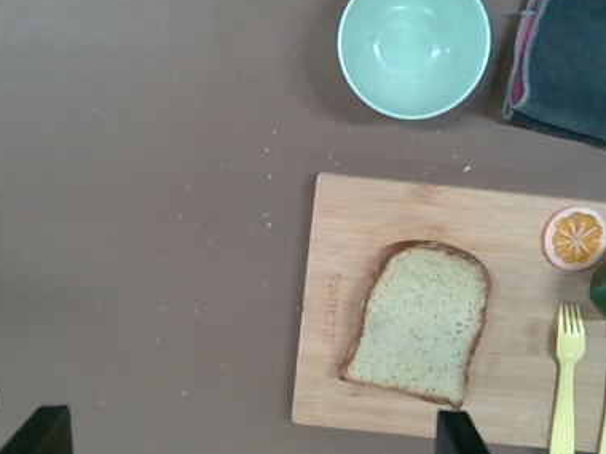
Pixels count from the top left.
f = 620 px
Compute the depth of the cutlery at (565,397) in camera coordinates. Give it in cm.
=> 57.3
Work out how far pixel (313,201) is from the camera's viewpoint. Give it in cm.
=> 55.9
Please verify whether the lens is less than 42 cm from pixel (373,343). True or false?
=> false
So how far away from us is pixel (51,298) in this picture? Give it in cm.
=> 58.3
